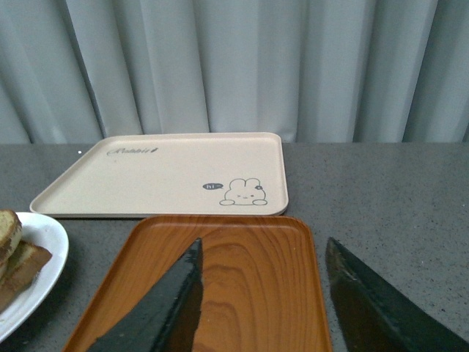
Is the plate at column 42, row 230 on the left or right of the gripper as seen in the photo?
Left

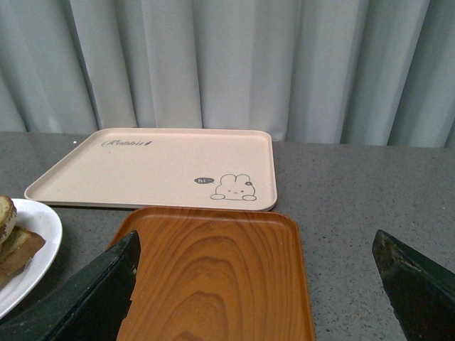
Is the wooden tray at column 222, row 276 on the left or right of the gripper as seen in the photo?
Left

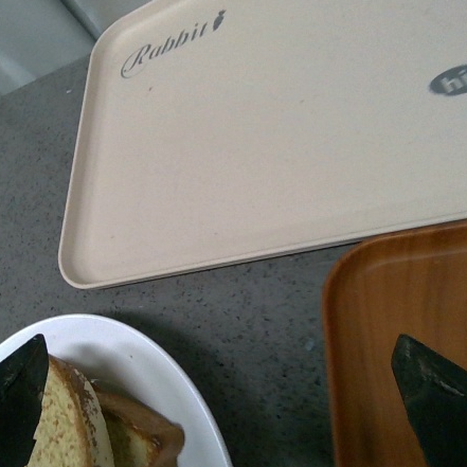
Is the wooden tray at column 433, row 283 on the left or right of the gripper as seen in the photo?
Right

